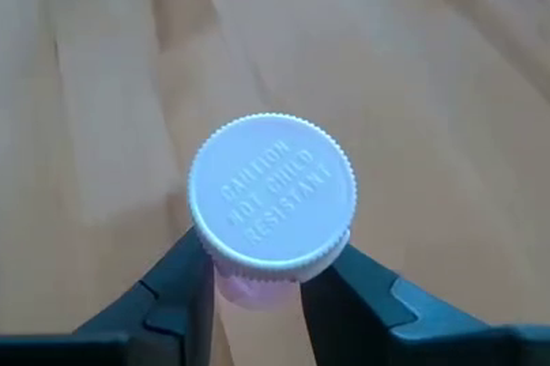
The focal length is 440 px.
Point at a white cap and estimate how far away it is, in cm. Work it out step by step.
Position in the image: (272, 199)
Edges: (272, 113), (272, 282)
Span in pixels = 282 − 113 = 169 px
True span ≈ 2.7 cm
Distance from the camera = focal length × true span ÷ span in pixels = 440 × 2.7 ÷ 169 = 7.0 cm
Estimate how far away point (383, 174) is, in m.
0.147
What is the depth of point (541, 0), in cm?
15.5
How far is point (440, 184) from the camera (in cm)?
14.0
